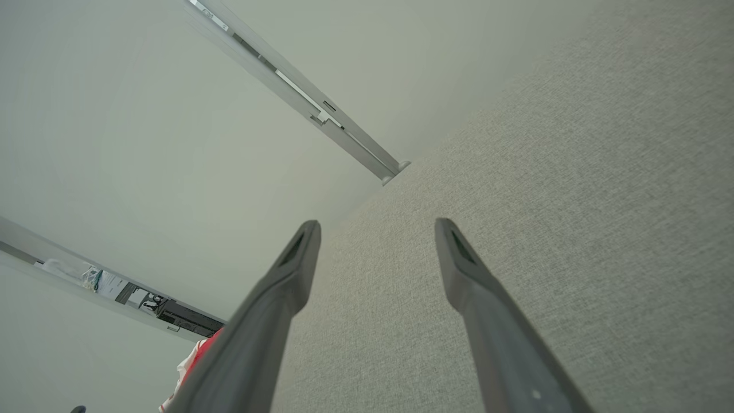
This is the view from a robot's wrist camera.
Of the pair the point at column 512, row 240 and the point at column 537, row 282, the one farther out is the point at column 512, row 240.
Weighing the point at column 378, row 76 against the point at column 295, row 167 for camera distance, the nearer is the point at column 378, row 76.
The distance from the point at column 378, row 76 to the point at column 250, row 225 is 0.62 m.
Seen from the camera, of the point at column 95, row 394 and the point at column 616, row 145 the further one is the point at column 95, row 394.
